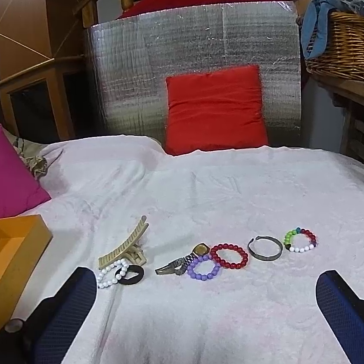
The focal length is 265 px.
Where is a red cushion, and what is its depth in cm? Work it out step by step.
Pixel: (214, 109)
Edge pixels: (167, 115), (262, 105)
Apparent size = √((262 − 167)² + (115 − 105)²) = 96 px
True size ≈ 39.9 cm
Depth = focal length × true size / apparent size = 265 × 39.9 / 96 = 110.1 cm
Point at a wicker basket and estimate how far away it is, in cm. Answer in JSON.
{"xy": [358, 48], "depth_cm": 60.8}
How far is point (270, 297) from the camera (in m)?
0.357
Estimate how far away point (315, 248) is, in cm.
44.0
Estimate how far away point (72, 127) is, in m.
1.115
